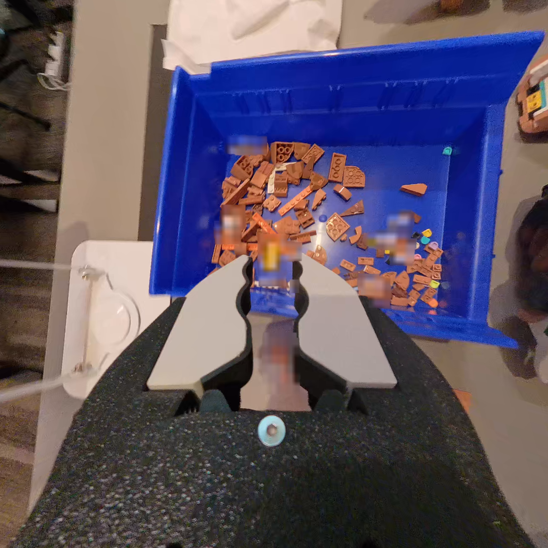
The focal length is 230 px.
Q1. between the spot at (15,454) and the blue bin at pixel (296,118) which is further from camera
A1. the spot at (15,454)

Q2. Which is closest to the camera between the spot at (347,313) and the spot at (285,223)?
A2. the spot at (347,313)

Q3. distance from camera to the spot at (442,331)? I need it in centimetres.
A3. 16 centimetres

